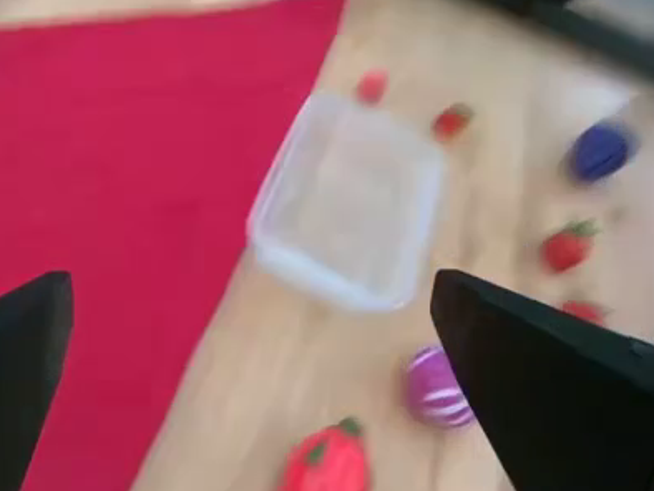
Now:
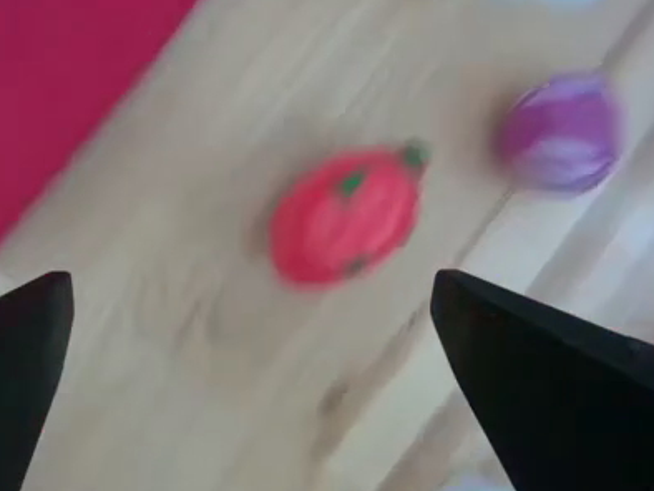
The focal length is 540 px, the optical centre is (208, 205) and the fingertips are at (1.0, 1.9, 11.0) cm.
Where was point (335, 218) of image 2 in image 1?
[317, 484]
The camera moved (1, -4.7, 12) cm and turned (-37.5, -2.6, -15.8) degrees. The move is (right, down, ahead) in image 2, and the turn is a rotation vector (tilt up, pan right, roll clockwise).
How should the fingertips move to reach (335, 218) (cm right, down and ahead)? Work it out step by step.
Same point in image 1: (317, 484)
Lens distortion: small
Without the rotation = (317, 484) rotated by (37.5, 2.6, 15.8) degrees = (304, 133)
Shift in y = 133 - 218 = -85 px
Pixels from centre = 133 - 205 = -72 px
Depth = (focal length * move down - pixels from centre * move ahead) / shift = (540 * (-4.7) - (-72) * 12) / (-85) = (-2538 - (-864)) / (-85) = -1674 / (-85) = 19.7 cm
Right of the camera = (x - centre x) * depth / focal length = (335 - 208) * 19.7 / 540 = 4.6 cm
Down from the camera = (y - centre y) * depth / focal length = (218 - 205) * 19.7 / 540 = 0.5 cm
Offset = (right, down, depth) - fingertips = (4.6, 0.5, 19.7) - (1.0, 1.9, 11.0) = (3.6, -1.4, 8.7) cm
Would closing now pinch that exact spot? no
